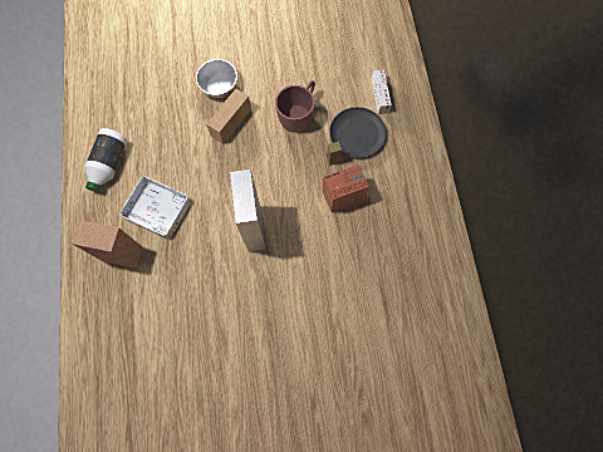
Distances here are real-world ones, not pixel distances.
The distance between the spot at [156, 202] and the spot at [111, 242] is 8 inches.
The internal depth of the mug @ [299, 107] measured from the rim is 3 inches.
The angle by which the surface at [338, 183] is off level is 0°.
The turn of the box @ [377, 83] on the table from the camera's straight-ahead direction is 5°.
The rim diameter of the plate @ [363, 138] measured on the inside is 5 inches.
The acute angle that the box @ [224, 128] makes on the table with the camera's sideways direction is 56°.
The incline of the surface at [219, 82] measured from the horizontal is 2°.
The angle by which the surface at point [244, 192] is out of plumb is 90°.
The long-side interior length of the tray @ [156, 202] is 5 inches.
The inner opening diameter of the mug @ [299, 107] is 3 inches.
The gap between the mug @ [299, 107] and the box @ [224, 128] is 3 inches.
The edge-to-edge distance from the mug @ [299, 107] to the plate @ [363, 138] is 2 inches.
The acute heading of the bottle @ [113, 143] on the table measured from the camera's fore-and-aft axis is 15°.
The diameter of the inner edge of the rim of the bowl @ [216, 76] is 4 inches.
